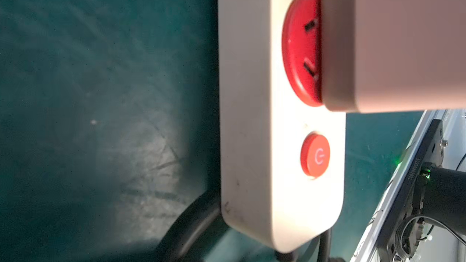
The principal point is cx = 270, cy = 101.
the fingertips are the origin. camera axes are x forward, y left, z up. where is the power strip, in centimetres?
=> (-1.6, -0.5, 4.5)
In the camera frame (x forward, y left, z up), what are the coordinates of the button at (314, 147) if the origin is placed at the point where the gripper's fingertips meet? Use centimetres.
=> (-0.7, -1.6, 4.1)
